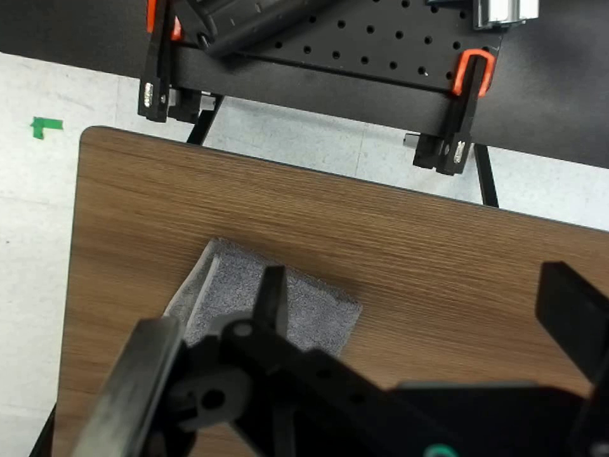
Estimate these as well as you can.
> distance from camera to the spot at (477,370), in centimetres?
51.4 cm.
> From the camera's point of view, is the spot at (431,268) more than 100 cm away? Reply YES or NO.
NO.
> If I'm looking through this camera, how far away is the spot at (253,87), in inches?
17.0 in.
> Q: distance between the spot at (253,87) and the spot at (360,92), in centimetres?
9.8 cm.
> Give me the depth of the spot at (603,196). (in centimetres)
111.6 cm.
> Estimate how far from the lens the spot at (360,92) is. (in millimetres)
425 mm.
